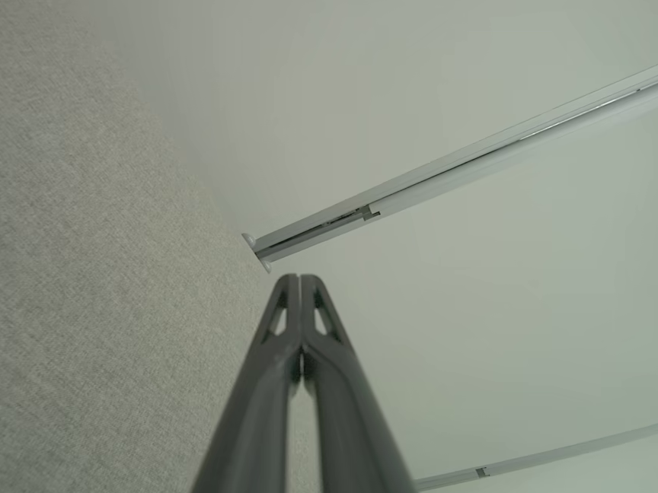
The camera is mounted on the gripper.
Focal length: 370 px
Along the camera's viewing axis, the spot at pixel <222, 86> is 65.1 cm out.
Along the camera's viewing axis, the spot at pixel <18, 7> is 23.7 cm out.
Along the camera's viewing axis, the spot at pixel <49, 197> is 19.2 cm out.
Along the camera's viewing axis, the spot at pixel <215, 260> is 33.6 cm out.
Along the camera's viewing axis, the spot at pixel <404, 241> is 82.5 cm out.
